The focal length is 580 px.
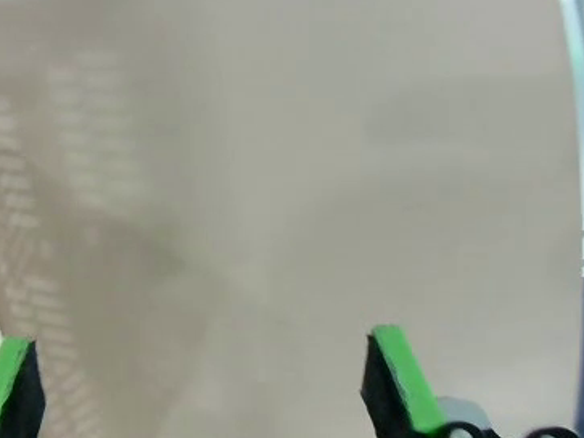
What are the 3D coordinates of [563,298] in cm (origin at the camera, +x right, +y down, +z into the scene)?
(18.1, 5.4, 35.7)

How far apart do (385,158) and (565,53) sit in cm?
12.9

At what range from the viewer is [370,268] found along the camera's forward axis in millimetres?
332

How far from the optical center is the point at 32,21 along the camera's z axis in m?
0.27

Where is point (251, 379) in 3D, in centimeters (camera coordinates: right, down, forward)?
(-2.3, 9.7, 34.4)

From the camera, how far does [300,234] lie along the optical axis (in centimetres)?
32.1

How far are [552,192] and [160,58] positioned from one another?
0.24m

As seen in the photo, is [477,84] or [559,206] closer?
[477,84]

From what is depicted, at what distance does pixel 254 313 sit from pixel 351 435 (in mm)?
112

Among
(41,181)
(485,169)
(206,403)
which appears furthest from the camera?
(206,403)

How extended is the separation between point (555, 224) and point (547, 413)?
14.4 centimetres

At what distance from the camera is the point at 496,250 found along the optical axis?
340 millimetres

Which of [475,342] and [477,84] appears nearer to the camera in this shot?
[477,84]

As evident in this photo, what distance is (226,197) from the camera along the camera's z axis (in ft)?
1.02

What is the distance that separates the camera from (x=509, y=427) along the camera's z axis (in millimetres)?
382

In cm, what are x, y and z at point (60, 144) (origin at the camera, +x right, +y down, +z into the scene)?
(-12.3, -3.9, 29.1)

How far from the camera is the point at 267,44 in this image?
0.952 feet

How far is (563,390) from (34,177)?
37.8 cm

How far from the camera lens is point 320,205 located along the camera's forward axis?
0.32m

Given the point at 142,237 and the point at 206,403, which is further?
the point at 206,403

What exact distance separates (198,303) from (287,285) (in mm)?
51

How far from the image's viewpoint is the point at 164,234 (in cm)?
31.2

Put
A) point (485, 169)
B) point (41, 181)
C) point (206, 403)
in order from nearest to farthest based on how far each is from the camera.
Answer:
point (41, 181) < point (485, 169) < point (206, 403)
